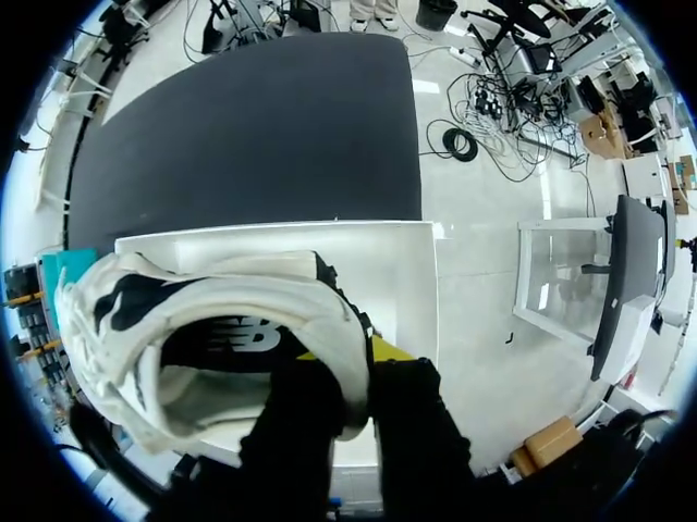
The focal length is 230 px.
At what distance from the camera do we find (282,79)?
0.292 m

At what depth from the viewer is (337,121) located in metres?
0.301

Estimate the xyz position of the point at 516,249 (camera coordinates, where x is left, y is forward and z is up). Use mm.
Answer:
(-956, 1098, 39)

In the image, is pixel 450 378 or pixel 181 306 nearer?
pixel 181 306

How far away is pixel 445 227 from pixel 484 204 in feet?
0.899

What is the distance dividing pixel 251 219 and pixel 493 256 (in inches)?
47.97

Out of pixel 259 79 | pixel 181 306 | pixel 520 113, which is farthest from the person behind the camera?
pixel 520 113

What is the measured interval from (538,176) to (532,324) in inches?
38.53

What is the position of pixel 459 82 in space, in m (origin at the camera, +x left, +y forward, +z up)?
(-0.644, 0.987, 1.064)

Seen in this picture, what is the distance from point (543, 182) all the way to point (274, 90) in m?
1.583

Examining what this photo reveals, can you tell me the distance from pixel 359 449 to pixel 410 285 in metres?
0.283

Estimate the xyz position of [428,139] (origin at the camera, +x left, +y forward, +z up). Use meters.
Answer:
(-0.393, 1.046, 0.610)

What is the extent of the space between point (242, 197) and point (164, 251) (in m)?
0.165

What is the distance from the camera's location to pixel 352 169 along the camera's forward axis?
30.9 cm

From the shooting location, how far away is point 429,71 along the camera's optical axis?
0.987 meters

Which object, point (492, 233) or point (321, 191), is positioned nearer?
point (321, 191)

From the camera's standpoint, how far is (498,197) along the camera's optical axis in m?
1.070

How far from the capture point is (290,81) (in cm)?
29.3

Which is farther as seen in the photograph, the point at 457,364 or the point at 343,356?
the point at 457,364

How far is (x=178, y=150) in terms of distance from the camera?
0.300 meters

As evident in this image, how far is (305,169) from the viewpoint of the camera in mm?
309

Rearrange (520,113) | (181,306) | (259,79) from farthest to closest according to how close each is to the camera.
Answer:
(520,113), (259,79), (181,306)

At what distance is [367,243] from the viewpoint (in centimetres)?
31.4
